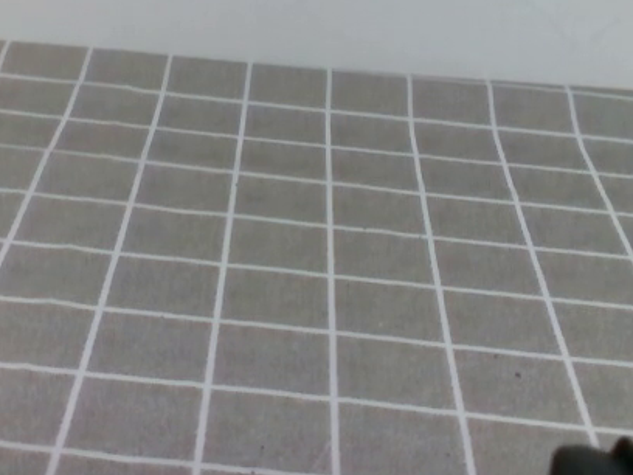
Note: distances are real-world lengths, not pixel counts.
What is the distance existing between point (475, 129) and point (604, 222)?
60 mm

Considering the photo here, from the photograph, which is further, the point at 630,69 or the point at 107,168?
the point at 630,69

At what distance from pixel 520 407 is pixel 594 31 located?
0.178 metres

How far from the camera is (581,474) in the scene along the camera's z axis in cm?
10.8

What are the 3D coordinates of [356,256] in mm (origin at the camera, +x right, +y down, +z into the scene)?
(11, 6, 272)

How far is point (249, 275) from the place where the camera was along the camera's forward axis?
258 millimetres

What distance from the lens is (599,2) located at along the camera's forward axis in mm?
351

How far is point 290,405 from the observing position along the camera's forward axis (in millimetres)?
222

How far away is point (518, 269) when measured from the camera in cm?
27.9

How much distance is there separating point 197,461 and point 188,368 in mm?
28

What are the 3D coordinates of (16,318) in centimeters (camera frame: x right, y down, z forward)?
(-7.5, 2.0, 23.2)

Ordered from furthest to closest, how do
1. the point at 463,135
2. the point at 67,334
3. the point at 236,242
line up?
1. the point at 463,135
2. the point at 236,242
3. the point at 67,334

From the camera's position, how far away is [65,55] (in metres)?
0.342

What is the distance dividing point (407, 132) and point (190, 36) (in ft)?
0.290

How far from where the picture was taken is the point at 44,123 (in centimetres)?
30.5

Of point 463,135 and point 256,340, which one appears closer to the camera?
point 256,340

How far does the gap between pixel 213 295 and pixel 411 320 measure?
0.053 metres

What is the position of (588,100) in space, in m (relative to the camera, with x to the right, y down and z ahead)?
(0.102, -0.051, 0.367)

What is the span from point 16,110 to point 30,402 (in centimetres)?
13.1

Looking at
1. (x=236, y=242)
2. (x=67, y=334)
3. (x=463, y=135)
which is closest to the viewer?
(x=67, y=334)

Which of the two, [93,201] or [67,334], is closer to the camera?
[67,334]

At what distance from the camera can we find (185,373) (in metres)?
0.226

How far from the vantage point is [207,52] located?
13.88 inches
